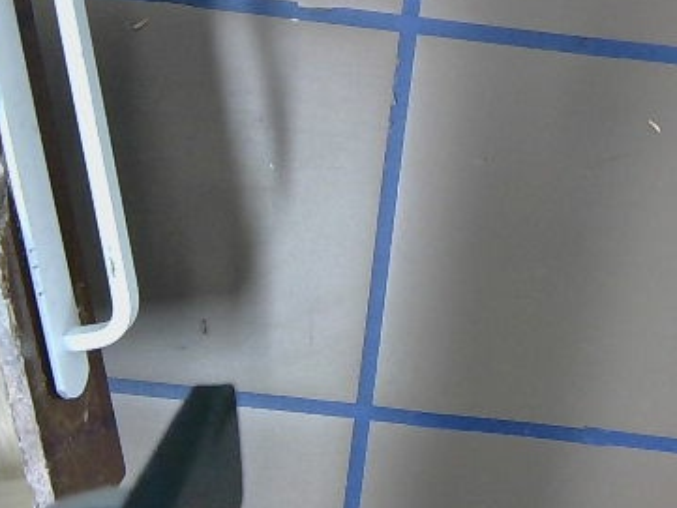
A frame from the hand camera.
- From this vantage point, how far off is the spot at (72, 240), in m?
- 0.403 m
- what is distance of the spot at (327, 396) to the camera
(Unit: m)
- 0.550 m
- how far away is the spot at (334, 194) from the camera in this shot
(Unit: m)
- 0.514 m
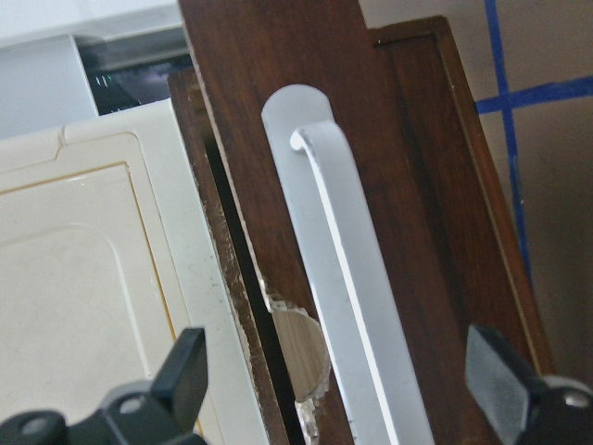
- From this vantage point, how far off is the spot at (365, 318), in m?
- 0.145 m
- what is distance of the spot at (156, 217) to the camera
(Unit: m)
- 0.285 m
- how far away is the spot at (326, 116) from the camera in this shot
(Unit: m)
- 0.183 m
